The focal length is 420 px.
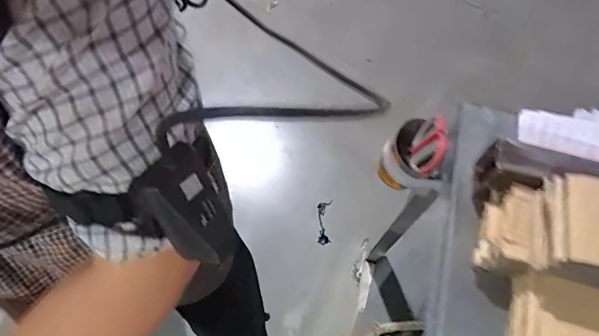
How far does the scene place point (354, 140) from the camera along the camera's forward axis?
4.430 ft

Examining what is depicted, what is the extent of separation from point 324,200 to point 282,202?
0.148 m

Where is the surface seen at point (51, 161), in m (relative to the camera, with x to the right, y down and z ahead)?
(-0.123, -0.003, 0.207)

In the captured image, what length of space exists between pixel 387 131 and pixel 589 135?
0.772m

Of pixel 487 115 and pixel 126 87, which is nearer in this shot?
pixel 126 87

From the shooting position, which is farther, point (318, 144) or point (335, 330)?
point (318, 144)

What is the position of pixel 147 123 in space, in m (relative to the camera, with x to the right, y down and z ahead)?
(-0.077, -0.022, 0.211)

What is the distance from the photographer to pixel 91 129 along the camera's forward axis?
0.199m

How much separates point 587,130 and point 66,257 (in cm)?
64.7

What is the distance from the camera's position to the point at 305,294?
4.276 ft

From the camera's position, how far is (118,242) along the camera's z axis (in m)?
0.231

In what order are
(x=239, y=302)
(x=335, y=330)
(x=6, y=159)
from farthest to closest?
(x=335, y=330) → (x=239, y=302) → (x=6, y=159)

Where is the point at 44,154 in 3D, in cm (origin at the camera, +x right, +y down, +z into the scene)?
(-12.5, -0.7, 20.6)

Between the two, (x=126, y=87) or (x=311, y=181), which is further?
(x=311, y=181)

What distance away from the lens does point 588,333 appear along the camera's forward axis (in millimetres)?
371

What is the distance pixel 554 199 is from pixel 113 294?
359 mm

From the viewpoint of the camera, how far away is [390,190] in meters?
1.292

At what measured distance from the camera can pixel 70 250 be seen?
18.89 inches

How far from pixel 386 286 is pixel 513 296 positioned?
2.623 feet

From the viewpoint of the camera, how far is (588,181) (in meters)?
0.365

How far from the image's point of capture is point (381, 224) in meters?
1.308

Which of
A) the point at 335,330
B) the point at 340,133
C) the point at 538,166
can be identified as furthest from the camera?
the point at 340,133

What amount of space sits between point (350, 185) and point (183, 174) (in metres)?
1.178
